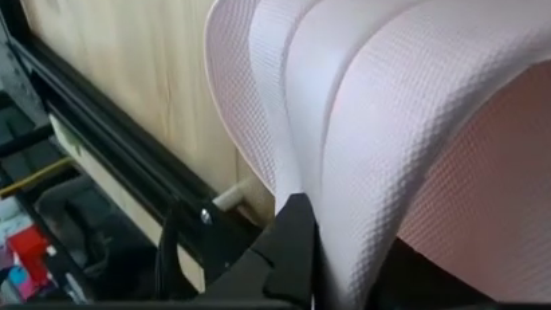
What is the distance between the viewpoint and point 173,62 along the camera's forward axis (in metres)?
0.26

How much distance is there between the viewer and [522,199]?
0.418ft

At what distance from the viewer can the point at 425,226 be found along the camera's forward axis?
14.1 cm

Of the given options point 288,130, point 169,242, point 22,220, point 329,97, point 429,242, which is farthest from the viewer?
point 22,220

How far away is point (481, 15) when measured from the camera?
0.07m

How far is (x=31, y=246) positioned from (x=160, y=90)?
2.18 meters

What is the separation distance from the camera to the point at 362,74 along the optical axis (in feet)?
0.27

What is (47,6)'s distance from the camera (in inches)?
14.41

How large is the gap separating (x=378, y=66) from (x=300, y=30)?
0.04m

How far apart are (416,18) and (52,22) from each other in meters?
0.38

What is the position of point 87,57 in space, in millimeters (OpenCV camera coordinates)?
(-154, -80, 357)

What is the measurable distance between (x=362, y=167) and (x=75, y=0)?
317 mm

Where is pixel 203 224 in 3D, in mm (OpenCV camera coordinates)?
(-48, 46, 289)

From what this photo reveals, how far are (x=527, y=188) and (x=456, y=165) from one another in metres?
0.02

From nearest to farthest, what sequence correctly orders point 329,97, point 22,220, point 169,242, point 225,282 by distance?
1. point 225,282
2. point 329,97
3. point 169,242
4. point 22,220

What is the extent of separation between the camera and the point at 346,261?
0.08 meters

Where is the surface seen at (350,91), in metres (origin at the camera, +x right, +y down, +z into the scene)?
(0.014, -0.012, 0.082)

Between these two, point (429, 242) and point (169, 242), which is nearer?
point (429, 242)

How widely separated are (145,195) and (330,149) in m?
0.30

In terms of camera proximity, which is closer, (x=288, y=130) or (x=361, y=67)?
(x=361, y=67)

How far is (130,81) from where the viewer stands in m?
0.32

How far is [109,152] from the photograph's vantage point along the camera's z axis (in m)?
0.39

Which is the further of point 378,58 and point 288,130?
point 288,130
